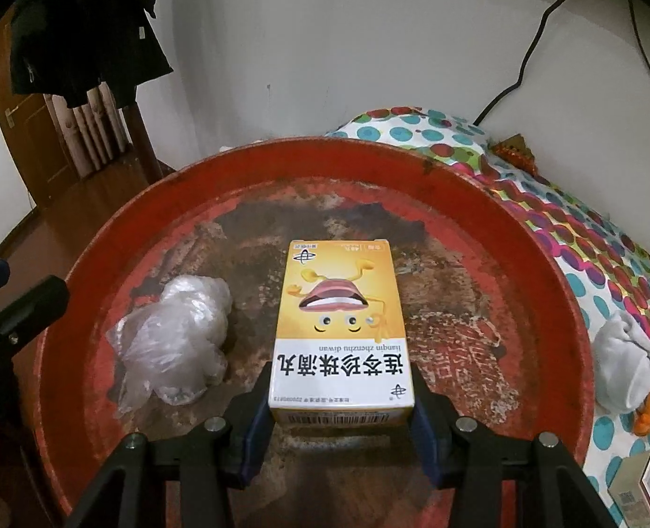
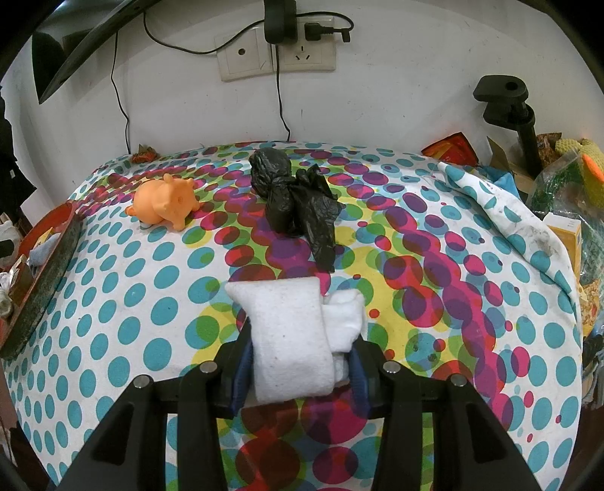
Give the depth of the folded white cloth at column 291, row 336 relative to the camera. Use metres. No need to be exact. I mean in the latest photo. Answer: 0.08 m
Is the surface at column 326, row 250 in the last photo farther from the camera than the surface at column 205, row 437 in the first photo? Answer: yep
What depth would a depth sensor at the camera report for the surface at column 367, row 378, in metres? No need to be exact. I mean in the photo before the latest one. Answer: 0.09 m
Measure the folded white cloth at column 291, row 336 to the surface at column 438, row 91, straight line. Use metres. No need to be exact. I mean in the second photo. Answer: 0.34 m
